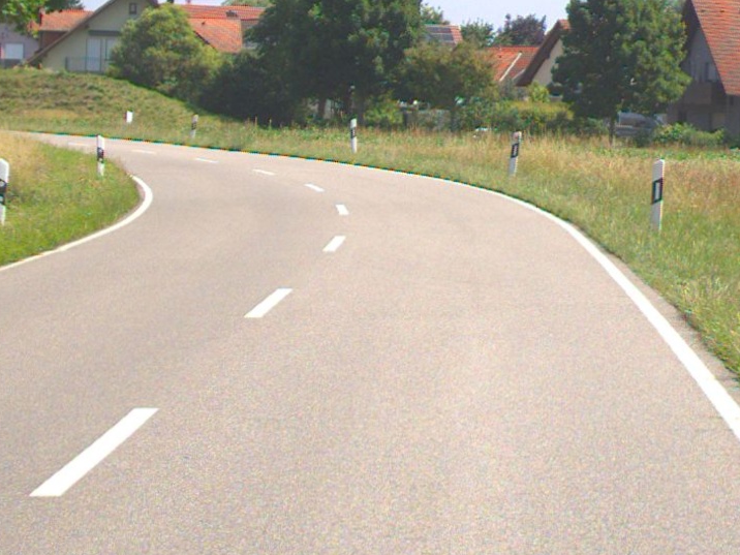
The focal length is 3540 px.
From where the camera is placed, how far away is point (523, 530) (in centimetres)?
1277

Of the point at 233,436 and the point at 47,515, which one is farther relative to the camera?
the point at 233,436

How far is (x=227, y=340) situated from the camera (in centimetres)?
2275

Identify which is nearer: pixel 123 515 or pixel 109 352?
pixel 123 515

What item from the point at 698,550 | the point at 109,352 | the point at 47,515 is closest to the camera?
the point at 698,550

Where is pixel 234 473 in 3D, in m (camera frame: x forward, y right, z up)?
(14.70, -0.56, -0.80)

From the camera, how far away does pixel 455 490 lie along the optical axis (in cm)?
1400

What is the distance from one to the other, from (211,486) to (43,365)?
657 centimetres

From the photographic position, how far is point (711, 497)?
1385 centimetres

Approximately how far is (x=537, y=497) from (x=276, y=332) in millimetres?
9961

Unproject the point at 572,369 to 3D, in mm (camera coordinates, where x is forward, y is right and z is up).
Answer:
(20485, 1168, -528)

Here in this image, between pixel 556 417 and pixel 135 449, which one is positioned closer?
pixel 135 449

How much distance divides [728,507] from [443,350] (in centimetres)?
851

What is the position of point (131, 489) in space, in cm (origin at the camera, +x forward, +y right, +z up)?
(1415, -94, -83)

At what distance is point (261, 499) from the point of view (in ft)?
45.0

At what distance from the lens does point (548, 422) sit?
17068 mm

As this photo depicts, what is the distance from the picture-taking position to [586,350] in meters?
22.0

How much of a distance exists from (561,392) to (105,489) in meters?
5.27

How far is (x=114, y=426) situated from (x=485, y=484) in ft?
9.96

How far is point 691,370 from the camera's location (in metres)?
20.5

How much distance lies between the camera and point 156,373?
1988 centimetres

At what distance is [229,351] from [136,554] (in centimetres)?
960

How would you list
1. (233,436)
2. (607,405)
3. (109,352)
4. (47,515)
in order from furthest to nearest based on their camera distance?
(109,352) → (607,405) → (233,436) → (47,515)
